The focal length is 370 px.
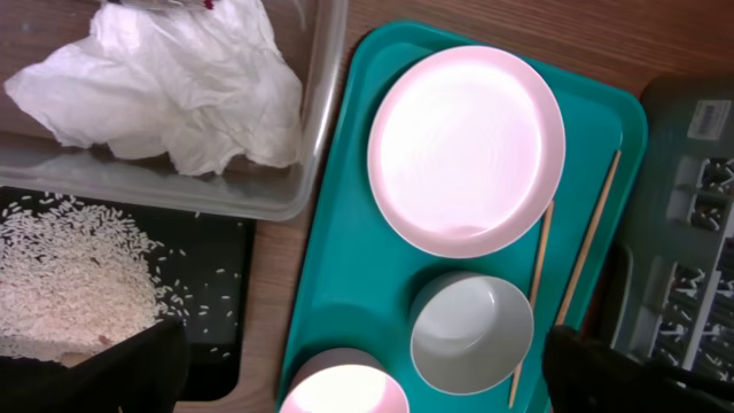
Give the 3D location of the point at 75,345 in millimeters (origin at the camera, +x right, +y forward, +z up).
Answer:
(-255, 321, -120)

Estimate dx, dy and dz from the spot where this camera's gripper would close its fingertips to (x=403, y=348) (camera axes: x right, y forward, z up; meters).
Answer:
(0.037, 0.287, -0.110)

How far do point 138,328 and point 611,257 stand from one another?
1.551ft

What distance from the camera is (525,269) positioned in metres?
0.386

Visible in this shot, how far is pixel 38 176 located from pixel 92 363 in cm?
20.5

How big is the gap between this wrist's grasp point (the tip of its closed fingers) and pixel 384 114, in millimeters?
247

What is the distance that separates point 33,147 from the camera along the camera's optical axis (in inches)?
11.03

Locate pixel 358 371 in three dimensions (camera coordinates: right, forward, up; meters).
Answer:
(-0.010, 0.369, -0.162)

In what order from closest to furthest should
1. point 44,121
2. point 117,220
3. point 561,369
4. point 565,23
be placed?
point 561,369
point 44,121
point 117,220
point 565,23

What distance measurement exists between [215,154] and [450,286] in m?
0.233

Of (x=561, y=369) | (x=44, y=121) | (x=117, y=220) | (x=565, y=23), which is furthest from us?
(x=565, y=23)

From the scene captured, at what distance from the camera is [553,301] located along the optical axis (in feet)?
1.313

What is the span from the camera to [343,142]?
32.5cm

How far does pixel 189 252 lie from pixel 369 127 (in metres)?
0.191

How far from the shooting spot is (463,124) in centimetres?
33.7

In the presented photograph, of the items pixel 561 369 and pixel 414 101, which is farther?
pixel 414 101

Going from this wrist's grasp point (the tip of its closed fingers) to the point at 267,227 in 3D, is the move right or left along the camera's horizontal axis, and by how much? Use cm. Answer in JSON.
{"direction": "left", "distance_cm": 8.9}

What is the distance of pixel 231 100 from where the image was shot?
0.288 meters

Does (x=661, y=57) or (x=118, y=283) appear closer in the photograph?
(x=118, y=283)

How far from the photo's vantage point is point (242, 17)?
281mm

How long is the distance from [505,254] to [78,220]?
1.265 ft

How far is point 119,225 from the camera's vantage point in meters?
0.308

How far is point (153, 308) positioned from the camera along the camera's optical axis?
0.326 metres

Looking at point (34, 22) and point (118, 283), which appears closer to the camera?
point (34, 22)

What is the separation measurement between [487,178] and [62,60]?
13.72 inches

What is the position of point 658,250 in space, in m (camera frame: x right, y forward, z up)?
(0.274, 0.347, -0.040)

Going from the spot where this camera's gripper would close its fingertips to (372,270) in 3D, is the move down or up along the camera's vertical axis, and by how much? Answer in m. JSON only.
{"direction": "down", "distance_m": 0.026}
